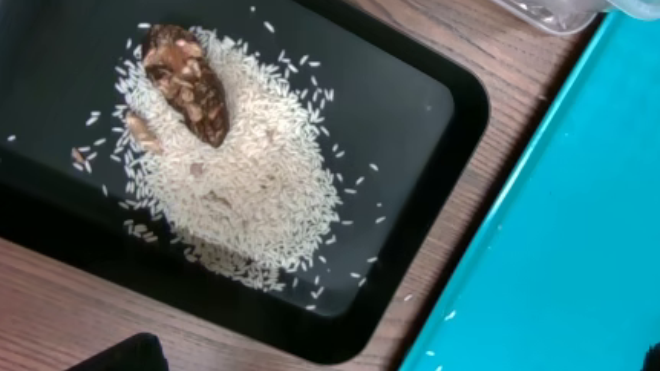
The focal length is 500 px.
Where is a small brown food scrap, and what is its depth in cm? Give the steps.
Position in the image: (181, 74)
Edge pixels: (154, 25), (219, 142)
Size in pixels = √((219 − 154)² + (142 − 25)²) = 134 px
Actual size ≈ 7.0 cm
Distance = focal length × actual size ÷ size in pixels = 500 × 7.0 ÷ 134 = 26.1 cm
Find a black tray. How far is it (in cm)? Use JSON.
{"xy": [31, 0], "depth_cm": 25.9}
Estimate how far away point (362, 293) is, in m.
0.317
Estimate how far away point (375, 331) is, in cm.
29.6
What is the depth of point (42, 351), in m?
0.303
